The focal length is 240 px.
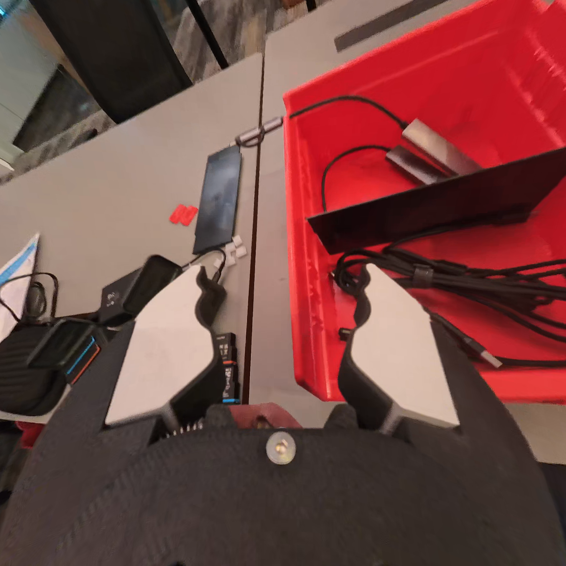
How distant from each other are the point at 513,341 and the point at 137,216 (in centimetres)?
59.4

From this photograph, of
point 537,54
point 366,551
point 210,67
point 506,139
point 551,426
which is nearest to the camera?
point 366,551

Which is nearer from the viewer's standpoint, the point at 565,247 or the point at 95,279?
the point at 565,247

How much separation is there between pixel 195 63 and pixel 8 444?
3.344m

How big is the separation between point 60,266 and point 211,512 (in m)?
0.696

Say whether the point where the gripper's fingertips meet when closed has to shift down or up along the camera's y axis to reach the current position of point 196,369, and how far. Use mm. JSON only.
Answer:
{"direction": "down", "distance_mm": 36}

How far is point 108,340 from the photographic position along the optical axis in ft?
1.051

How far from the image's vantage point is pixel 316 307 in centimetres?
19.8

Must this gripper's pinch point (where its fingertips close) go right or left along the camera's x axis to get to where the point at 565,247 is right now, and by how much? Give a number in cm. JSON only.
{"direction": "right", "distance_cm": 22.0}

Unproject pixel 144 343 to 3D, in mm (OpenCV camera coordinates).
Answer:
(-45, 20, 78)

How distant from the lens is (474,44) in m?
0.211

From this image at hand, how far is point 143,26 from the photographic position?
2.186ft

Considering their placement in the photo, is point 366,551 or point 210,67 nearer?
point 366,551

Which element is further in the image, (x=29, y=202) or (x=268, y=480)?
(x=29, y=202)

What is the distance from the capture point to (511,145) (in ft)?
0.740

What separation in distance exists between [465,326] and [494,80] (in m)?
0.239

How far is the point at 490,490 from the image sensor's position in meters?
0.046

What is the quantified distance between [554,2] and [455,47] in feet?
0.197

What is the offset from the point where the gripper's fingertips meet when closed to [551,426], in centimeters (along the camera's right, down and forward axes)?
(18.7, 11.1, 2.3)

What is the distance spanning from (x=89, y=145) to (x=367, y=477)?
1.017 metres

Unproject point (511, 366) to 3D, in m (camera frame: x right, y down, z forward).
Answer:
(0.171, 0.063, 0.178)

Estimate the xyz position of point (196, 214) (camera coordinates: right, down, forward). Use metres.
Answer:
(-0.153, -0.121, 0.418)

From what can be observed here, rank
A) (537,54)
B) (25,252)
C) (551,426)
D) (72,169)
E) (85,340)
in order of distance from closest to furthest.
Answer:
(551,426), (537,54), (85,340), (25,252), (72,169)

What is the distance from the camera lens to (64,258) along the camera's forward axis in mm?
538

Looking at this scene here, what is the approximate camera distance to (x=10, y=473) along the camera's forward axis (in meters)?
1.313

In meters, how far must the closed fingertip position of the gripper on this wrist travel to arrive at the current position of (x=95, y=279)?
0.487

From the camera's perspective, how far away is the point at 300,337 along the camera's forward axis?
0.508ft
